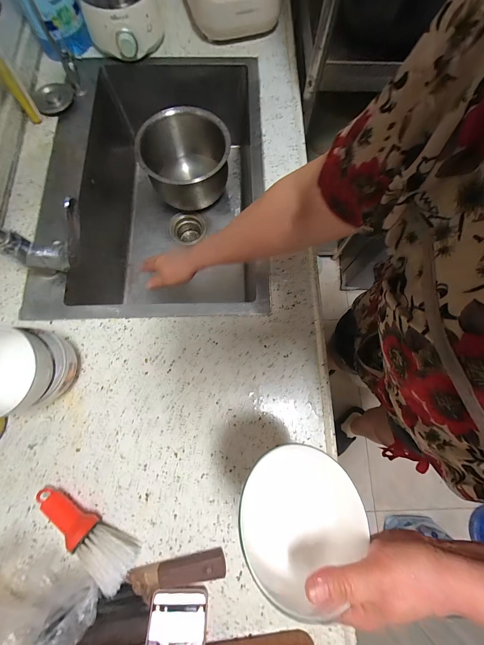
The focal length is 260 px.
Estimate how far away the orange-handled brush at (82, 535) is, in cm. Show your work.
Edges: (36, 497), (135, 563)
Physical size across the line of sight ≈ 16.4 cm
Size in the image = √((135 - 36)² + (563 - 497)²) = 119 px
Distance = focal length × physical size / size in the image = 260 × 16.4 / 119 = 35.8 cm
